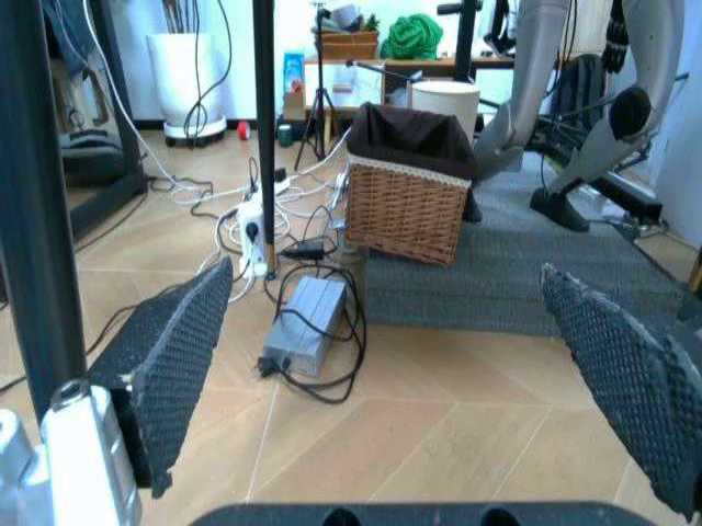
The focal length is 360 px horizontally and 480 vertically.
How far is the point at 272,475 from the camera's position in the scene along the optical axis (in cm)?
65.1

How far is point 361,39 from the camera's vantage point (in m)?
2.113

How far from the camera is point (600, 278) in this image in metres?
0.910

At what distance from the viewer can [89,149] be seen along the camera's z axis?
160.9cm

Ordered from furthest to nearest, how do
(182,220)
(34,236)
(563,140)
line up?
(563,140)
(182,220)
(34,236)

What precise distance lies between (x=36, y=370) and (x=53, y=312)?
46mm

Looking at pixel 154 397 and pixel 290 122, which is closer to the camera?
pixel 154 397

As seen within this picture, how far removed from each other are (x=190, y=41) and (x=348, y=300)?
69.01 inches

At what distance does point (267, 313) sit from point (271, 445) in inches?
14.00

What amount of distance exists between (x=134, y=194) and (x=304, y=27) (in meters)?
1.402

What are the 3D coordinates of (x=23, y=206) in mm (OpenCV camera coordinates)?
(-250, -32, 271)

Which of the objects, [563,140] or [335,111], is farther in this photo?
[335,111]

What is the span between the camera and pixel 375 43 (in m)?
2.122

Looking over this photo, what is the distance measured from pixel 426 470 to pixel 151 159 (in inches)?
82.57

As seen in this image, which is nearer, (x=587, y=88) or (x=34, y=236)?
(x=34, y=236)

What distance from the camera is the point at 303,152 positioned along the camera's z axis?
214.5 cm

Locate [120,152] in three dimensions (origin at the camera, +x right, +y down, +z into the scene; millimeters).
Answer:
(-1069, -387, 1651)

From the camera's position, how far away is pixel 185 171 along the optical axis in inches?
77.14

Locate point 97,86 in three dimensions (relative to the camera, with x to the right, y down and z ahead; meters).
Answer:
(-1.459, -0.770, 2.044)

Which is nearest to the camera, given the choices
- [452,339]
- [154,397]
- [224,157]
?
[154,397]

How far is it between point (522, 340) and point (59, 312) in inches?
37.19

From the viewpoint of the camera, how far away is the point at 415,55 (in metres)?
2.140

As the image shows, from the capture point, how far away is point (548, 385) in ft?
2.651
